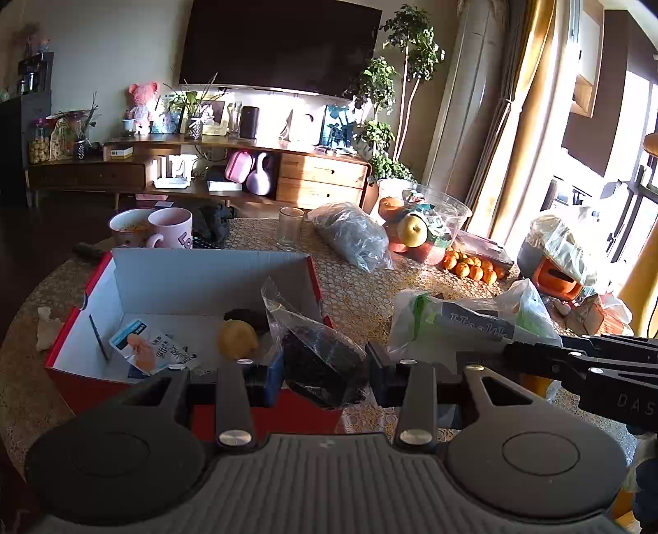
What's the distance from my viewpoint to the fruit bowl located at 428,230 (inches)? 26.1
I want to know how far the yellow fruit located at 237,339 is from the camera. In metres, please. 0.325
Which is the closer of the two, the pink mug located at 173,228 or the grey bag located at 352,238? pink mug
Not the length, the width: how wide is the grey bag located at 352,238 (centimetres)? 10.6
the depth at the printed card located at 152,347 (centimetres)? 31.7
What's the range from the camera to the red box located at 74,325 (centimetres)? 23.3
